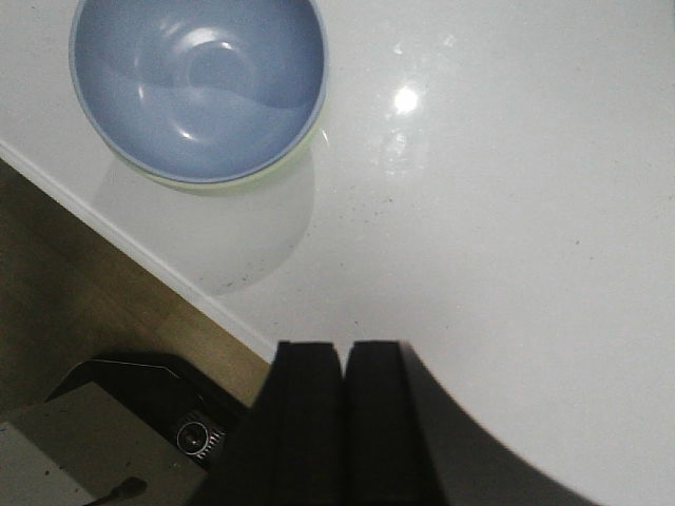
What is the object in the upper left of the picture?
A blue bowl
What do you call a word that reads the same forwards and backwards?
It is called a palindrome, and "level" is one example.
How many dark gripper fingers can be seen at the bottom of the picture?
Two
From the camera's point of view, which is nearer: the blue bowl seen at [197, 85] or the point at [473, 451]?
the point at [473, 451]
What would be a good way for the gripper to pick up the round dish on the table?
Pinch it gently by the rim and keep it level as you lift.
